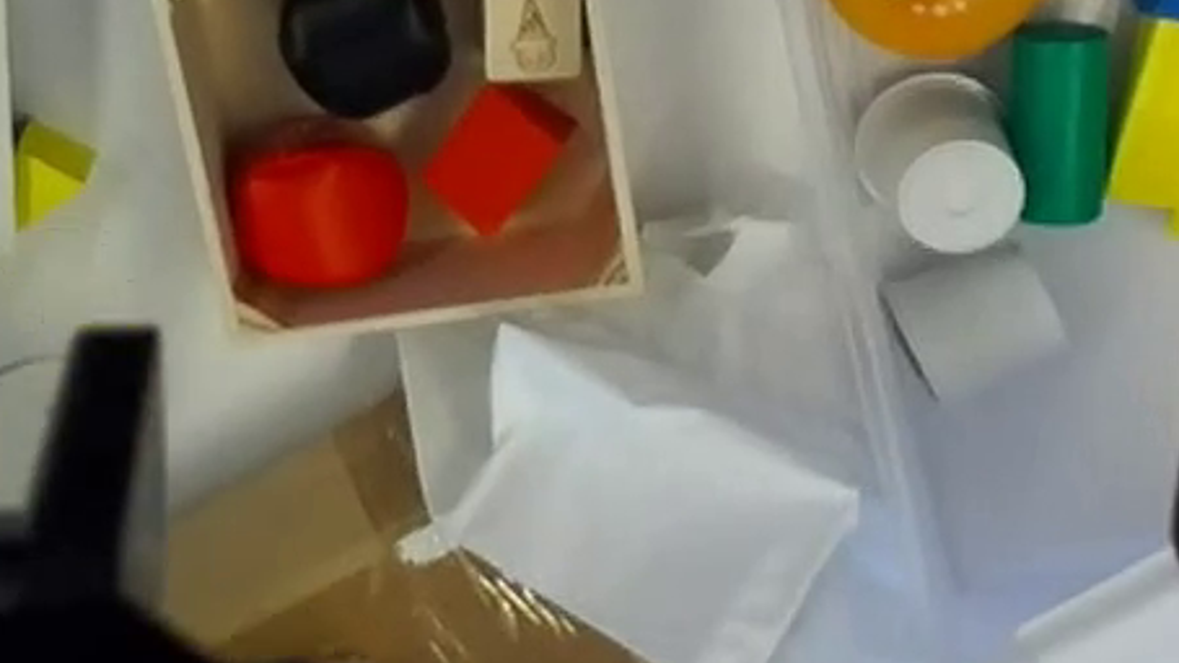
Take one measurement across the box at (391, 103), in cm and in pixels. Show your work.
Actual size: about 14.1 cm
Endpoints: (183, 138), (607, 68)
Size in pixels = sqrt((607 - 183)^2 + (138 - 68)^2) = 430 px
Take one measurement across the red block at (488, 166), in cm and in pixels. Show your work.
Actual size: about 4.6 cm
Endpoints: (457, 211), (541, 95)
Size in pixels = sqrt((541 - 457)^2 + (211 - 95)^2) = 143 px
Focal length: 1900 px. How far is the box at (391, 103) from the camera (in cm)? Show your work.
Distance = focal length * actual size / size in pixels = 1900 * 14.1 / 430 = 62.3 cm
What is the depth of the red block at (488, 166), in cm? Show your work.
Distance = focal length * actual size / size in pixels = 1900 * 4.6 / 143 = 61.1 cm
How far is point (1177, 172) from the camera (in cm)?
61.0
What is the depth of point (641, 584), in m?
0.568
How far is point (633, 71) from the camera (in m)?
0.638
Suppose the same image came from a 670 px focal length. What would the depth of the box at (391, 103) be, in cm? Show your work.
Distance = focal length * actual size / size in pixels = 670 * 14.1 / 430 = 22.0 cm
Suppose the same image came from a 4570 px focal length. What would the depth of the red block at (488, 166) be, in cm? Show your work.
Distance = focal length * actual size / size in pixels = 4570 * 4.6 / 143 = 147.0 cm
